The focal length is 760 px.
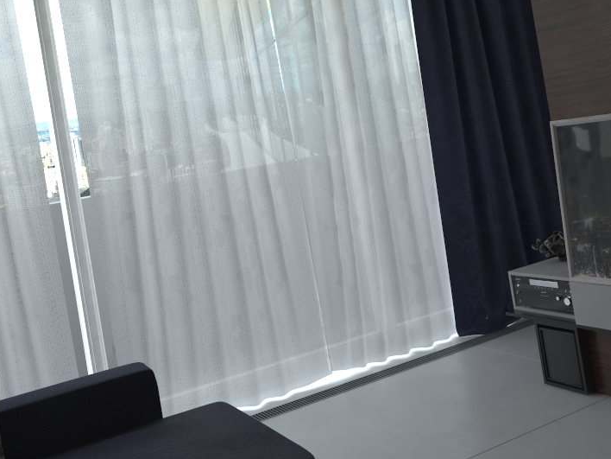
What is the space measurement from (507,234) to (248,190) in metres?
1.78

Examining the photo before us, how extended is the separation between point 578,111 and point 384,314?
1687 millimetres

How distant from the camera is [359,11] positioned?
4318 millimetres

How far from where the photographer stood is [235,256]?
3.90 metres

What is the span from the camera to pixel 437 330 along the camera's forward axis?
15.1ft

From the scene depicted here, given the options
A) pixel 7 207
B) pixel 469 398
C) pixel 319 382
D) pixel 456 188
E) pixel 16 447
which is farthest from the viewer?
pixel 456 188

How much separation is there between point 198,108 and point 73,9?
78cm

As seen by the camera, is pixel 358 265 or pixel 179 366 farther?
pixel 358 265

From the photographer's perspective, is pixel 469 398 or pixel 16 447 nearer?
pixel 16 447

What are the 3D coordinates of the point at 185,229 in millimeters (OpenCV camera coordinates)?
(-599, -1, 3803)

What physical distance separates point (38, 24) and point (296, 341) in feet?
6.78

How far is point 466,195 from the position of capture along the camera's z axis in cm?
460

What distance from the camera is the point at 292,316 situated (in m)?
4.07

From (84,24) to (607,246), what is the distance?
2.54m

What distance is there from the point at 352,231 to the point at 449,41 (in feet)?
4.25

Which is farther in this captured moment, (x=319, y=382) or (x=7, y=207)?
(x=319, y=382)

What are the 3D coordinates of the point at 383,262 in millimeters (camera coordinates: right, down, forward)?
(443, 182, 4400)

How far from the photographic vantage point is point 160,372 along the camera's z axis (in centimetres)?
378

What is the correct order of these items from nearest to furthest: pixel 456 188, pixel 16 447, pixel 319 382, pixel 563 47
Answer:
pixel 16 447 < pixel 563 47 < pixel 319 382 < pixel 456 188

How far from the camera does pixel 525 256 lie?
480 centimetres

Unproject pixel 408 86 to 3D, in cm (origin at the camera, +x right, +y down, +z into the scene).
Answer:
(61, -84, 448)

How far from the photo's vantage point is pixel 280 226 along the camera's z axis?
4.08 metres

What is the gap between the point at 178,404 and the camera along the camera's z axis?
151 inches
